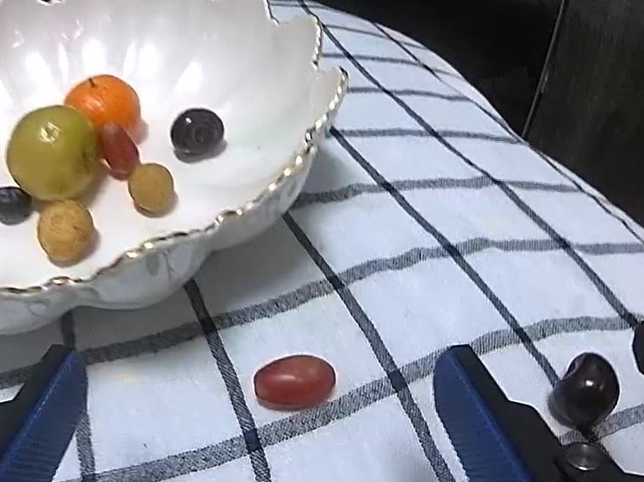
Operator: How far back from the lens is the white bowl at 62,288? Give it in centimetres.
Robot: Approximately 15.5 centimetres.
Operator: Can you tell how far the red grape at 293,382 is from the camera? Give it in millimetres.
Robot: Close to 178 millimetres.
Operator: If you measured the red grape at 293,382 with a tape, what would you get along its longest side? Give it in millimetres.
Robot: Estimated 30 millimetres.
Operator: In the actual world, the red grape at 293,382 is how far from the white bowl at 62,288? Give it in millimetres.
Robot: Around 85 millimetres, point to point.
